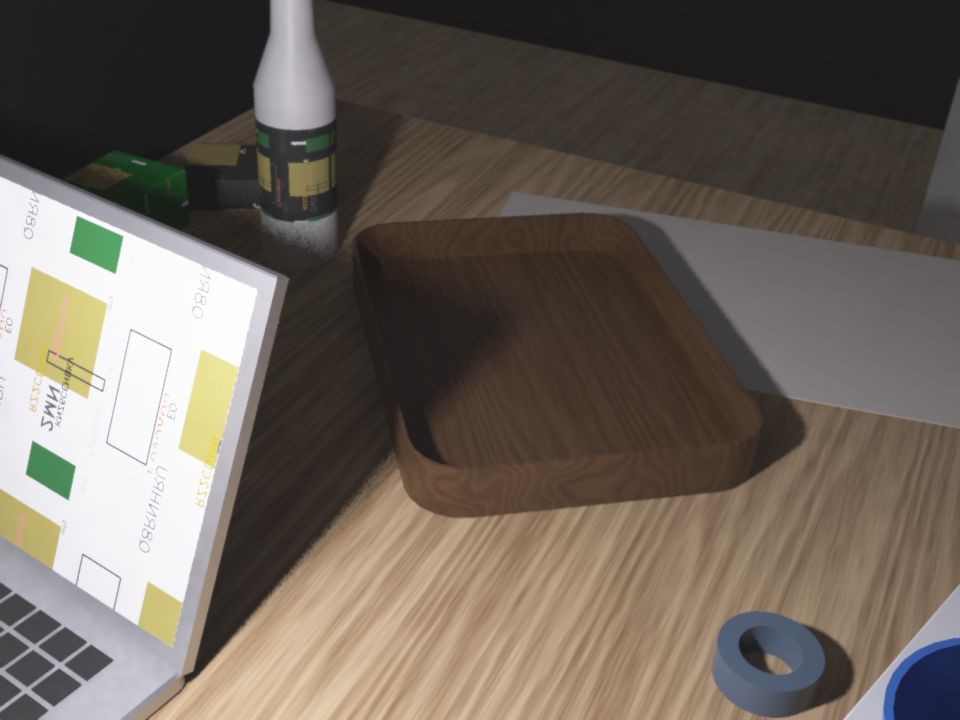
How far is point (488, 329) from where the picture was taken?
2.805 ft

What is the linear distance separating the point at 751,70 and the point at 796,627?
11.958 feet

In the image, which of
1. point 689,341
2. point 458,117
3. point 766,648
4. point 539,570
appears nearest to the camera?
point 766,648

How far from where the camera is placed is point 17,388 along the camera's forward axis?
61.0cm

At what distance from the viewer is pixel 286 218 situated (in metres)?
0.899

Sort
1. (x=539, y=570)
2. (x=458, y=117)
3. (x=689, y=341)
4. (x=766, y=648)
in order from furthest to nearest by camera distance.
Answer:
(x=458, y=117) → (x=689, y=341) → (x=539, y=570) → (x=766, y=648)

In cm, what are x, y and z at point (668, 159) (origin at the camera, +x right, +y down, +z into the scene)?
(55.7, -59.2, 349.5)

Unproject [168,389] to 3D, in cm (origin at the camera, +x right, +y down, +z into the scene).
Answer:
(-14.7, 1.4, 55.6)

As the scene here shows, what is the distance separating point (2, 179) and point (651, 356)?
0.442 meters

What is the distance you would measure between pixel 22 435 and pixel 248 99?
25.85 inches

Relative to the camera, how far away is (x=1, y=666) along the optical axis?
562mm

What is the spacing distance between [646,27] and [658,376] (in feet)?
11.468

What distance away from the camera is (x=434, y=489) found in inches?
26.72

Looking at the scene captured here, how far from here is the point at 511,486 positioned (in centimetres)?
68.0

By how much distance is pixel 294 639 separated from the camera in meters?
0.603

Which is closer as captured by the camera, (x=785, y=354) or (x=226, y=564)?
(x=226, y=564)

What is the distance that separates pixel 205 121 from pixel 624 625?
28.32 inches

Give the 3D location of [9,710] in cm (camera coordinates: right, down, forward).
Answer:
(-21.5, 16.0, 54.1)

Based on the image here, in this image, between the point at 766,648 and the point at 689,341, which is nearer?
the point at 766,648

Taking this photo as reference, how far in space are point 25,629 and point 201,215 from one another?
1.573ft

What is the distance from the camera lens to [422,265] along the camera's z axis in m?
0.929

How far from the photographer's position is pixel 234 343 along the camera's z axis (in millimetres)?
534
